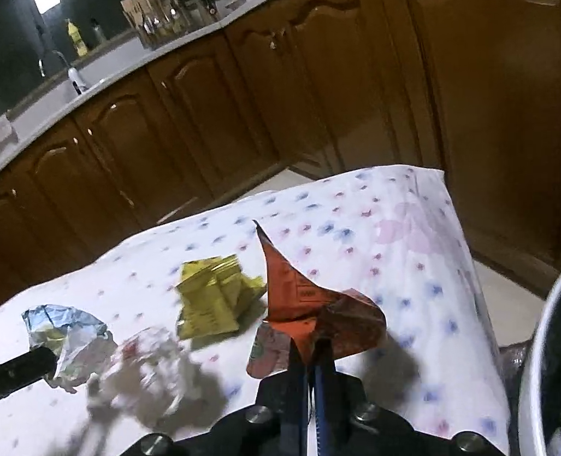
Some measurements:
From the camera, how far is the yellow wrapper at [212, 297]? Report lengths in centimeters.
20.9 cm
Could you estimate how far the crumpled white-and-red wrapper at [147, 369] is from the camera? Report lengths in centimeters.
16.1 cm
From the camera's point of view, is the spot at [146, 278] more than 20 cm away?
yes
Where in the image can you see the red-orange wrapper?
[309, 306]
